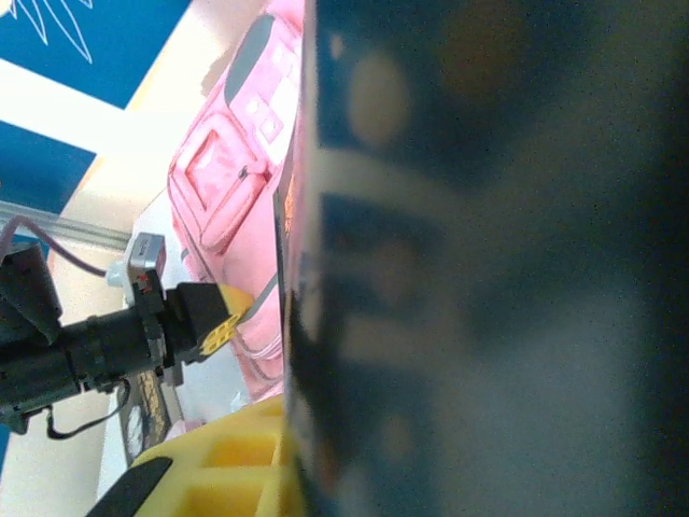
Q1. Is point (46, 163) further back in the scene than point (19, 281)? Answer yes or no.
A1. Yes.

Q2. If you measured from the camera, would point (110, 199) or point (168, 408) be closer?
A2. point (168, 408)

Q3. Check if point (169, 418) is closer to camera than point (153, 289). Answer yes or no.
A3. No.

